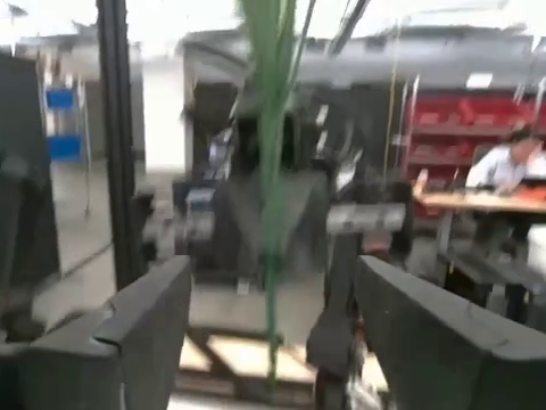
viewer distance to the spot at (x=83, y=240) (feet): 12.1
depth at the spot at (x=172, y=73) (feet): 15.3
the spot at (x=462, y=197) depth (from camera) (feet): 9.7
